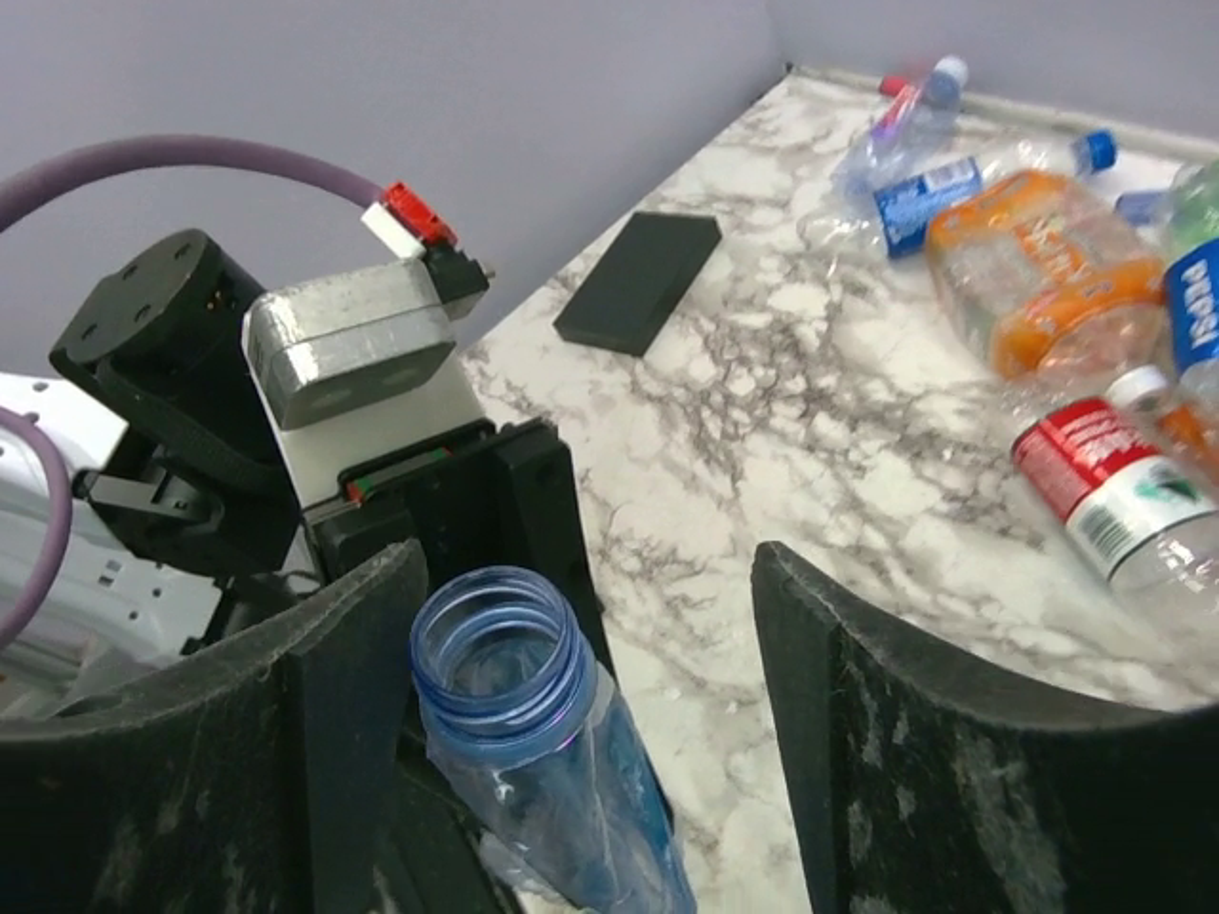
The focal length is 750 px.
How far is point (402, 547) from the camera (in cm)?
14.0
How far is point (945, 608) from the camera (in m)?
0.450
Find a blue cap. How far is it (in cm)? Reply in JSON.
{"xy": [1101, 147], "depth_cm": 54.8}
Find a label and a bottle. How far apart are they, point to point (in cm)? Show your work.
Label: at (1101, 476), depth ≈ 39.5 cm
Bottle: at (1132, 509), depth ≈ 37.8 cm
Gap across the image ≈ 1.7 cm
Depth gap = 39.5 - 37.8 = 1.7 cm
Total distance = √(gap across the image² + depth gap²) = √(1.7² + 1.7²) = 2.4 cm
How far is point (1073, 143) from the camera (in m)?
0.565
